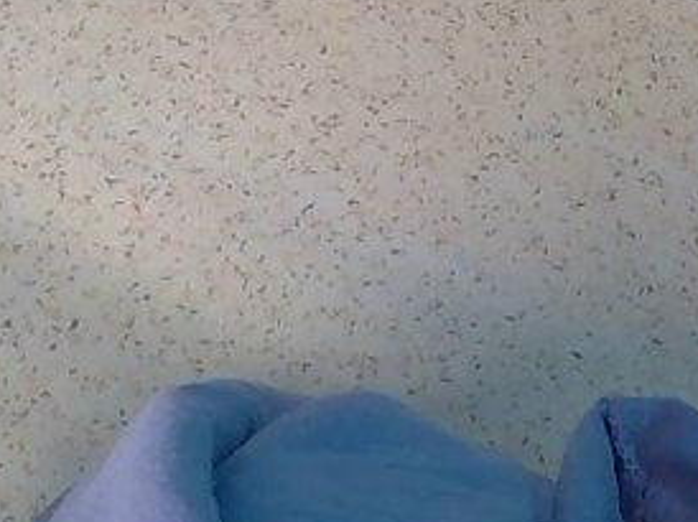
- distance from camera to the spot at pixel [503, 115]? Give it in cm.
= 42.5
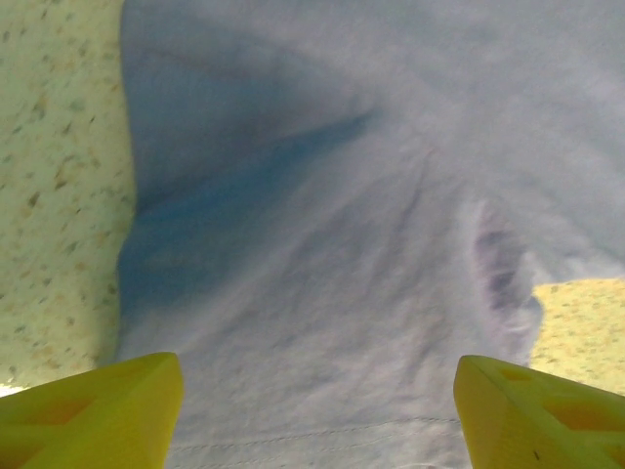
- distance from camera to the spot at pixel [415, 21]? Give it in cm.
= 15.7
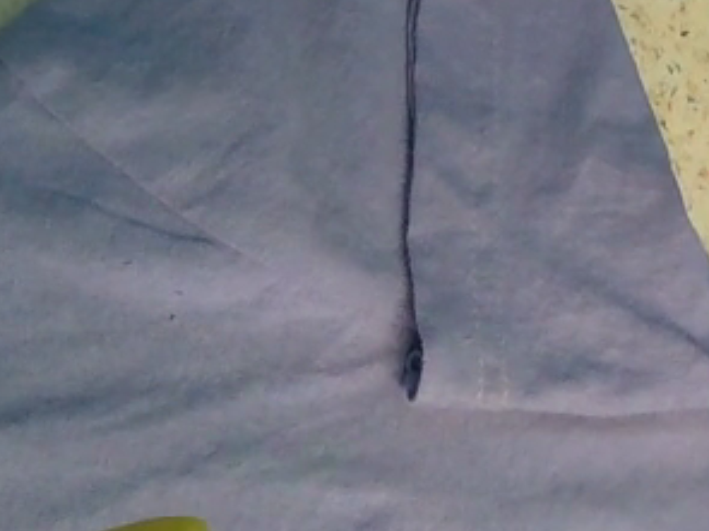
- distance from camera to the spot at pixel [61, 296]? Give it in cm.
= 17.4
